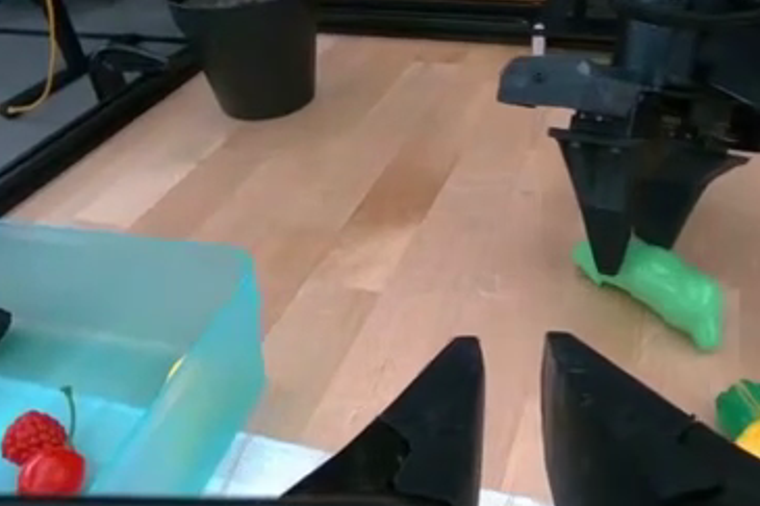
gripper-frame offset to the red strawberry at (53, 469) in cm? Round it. Left by 16 cm, down by 11 cm, forward by 12 cm.
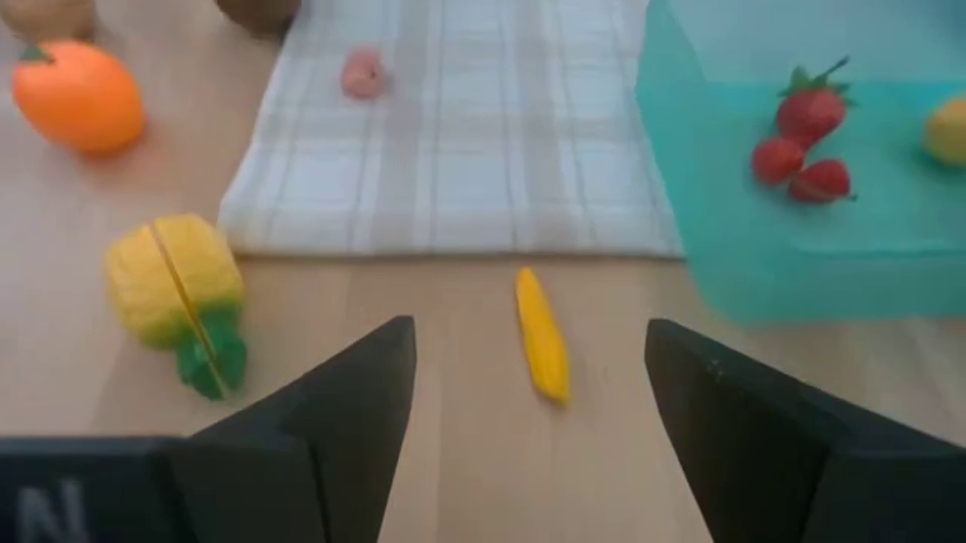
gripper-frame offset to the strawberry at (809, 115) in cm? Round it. Right by 17 cm, up by 4 cm, forward by 18 cm.
